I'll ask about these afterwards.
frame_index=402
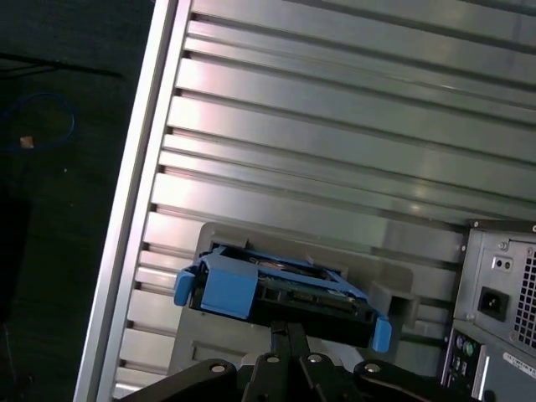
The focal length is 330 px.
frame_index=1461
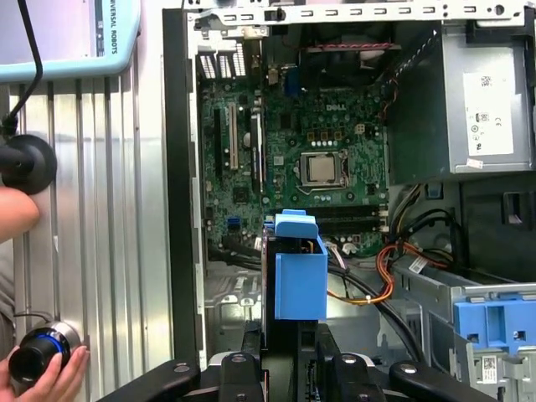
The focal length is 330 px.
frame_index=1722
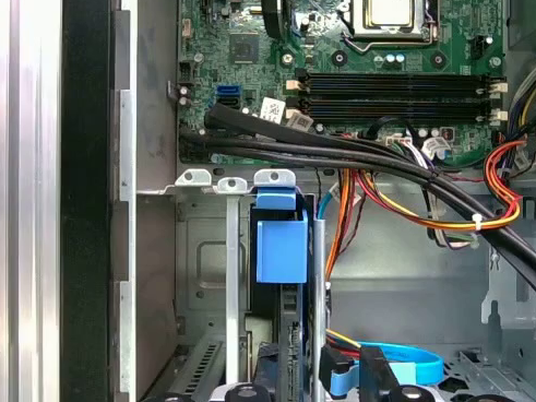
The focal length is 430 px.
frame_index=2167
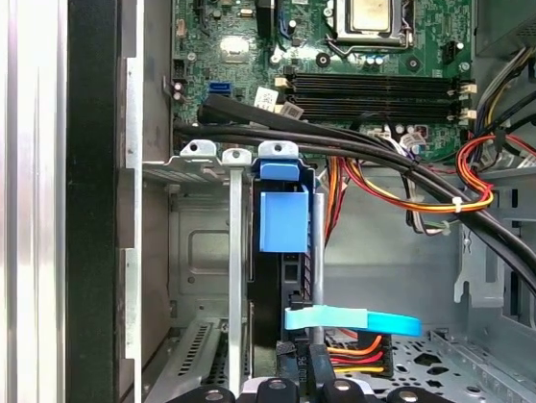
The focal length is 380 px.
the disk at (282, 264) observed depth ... 7 in
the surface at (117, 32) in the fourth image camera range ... 6 in
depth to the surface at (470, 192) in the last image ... 11 in
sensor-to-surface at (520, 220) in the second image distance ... 12 in
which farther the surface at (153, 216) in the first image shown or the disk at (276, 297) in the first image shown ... the surface at (153, 216) in the first image shown
